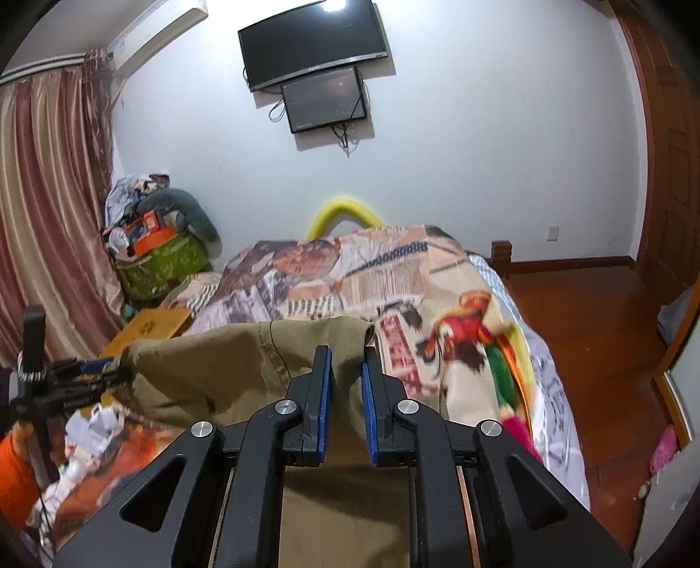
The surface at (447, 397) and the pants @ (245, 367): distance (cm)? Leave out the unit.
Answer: 26.5
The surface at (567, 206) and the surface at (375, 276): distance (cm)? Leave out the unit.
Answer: 146.8
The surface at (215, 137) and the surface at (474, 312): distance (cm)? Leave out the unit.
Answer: 164.8
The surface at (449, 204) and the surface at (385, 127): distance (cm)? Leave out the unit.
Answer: 53.0
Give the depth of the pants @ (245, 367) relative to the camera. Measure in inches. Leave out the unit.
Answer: 6.1
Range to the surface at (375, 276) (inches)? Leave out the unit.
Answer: 23.8
